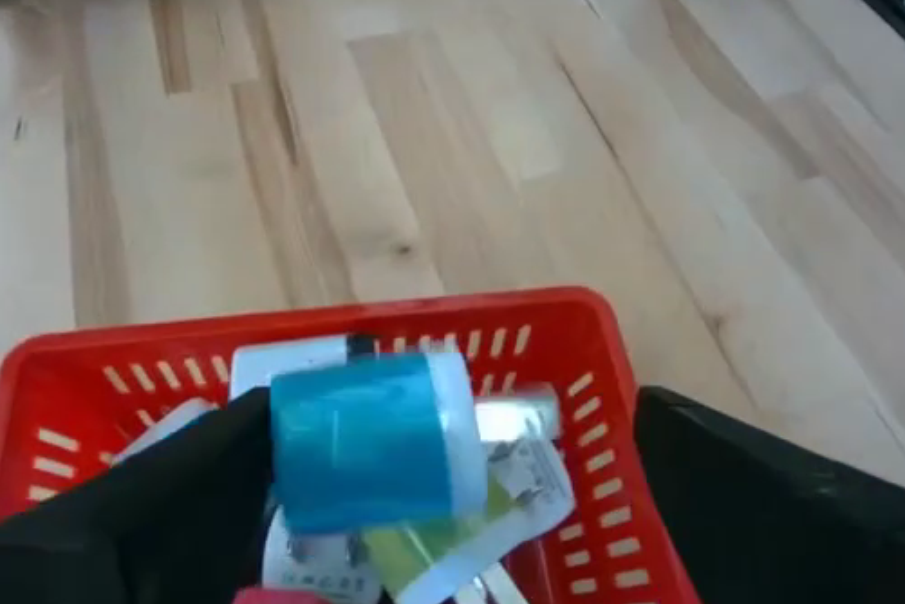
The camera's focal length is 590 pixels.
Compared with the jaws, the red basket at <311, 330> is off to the left.
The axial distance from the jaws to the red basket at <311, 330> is 1.4 in.
